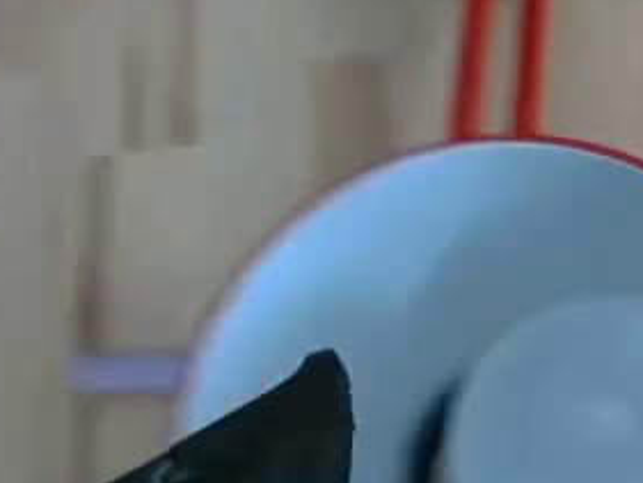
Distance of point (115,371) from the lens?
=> 28 centimetres
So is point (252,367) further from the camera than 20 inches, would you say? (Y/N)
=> N
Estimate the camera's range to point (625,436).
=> 12 centimetres
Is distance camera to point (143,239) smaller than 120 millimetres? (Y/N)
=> N
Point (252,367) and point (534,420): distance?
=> 6 centimetres
